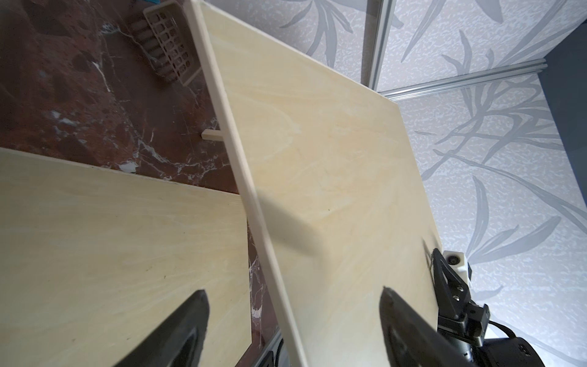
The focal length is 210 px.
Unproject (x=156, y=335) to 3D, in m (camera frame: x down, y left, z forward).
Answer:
(0.047, 0.045, 0.068)

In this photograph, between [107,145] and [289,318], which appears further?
[107,145]

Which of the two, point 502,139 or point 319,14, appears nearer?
point 319,14

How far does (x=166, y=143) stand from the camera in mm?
288

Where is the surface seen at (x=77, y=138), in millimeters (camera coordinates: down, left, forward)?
(-38, 197, 189)

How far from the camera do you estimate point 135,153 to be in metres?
0.243

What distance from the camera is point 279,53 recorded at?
0.132 meters

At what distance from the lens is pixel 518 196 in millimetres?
658

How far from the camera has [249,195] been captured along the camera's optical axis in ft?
0.284

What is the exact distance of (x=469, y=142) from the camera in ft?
2.373

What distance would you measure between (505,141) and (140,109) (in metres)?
1.014

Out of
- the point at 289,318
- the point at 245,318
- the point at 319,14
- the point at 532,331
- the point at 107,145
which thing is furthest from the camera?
the point at 532,331

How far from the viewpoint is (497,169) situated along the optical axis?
686mm

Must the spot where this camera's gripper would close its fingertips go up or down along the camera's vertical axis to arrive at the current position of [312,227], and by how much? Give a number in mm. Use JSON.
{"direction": "up", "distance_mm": 27}

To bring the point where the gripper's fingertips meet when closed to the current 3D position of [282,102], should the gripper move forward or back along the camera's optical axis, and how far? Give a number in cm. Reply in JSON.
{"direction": "forward", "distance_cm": 2.6}

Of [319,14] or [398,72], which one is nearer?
[319,14]

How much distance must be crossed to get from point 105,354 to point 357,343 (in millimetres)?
225

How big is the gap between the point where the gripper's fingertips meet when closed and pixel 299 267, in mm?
14

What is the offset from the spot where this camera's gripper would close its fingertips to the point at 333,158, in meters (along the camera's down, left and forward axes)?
(-0.066, -0.030, 0.055)

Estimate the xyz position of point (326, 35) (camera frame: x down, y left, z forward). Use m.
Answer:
(-0.380, -0.093, 0.566)

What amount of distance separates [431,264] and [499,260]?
0.574m

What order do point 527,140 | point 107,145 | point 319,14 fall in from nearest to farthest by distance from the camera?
point 107,145
point 319,14
point 527,140

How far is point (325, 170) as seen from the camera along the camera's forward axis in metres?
0.138

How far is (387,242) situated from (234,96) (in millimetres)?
174

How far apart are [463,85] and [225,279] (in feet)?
3.187

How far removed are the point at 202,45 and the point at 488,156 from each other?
3.071 ft

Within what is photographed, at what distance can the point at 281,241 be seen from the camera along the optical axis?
9.2 cm
